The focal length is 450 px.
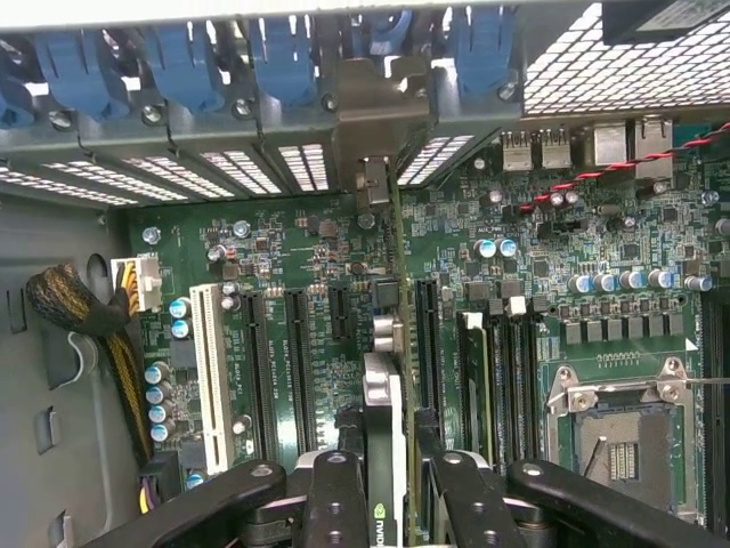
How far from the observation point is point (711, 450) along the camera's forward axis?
22.6 cm

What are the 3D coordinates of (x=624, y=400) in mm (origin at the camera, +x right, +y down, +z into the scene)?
(129, 60, 221)

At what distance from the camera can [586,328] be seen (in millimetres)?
217

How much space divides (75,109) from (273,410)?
15.7 cm

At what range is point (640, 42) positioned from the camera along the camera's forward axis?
89mm

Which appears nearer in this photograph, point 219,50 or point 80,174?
point 219,50

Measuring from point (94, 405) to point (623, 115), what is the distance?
0.246 metres

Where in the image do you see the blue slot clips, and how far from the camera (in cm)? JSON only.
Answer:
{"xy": [172, 57], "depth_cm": 8.5}

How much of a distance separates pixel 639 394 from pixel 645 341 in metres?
0.026

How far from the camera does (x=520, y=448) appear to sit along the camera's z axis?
22.0 cm

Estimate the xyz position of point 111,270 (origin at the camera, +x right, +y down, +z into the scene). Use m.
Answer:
(-0.113, -0.004, 0.200)

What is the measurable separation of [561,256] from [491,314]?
0.052 m

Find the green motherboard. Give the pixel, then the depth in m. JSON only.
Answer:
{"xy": [548, 227], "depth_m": 0.214}

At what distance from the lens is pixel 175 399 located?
0.211 m

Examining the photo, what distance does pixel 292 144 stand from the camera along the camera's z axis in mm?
114

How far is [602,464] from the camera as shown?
0.223 meters

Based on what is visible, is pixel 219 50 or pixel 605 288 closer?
pixel 219 50

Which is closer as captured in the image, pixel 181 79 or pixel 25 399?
pixel 181 79

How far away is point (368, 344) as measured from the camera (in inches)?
8.46

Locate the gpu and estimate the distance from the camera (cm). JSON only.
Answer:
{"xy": [384, 393], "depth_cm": 13.2}
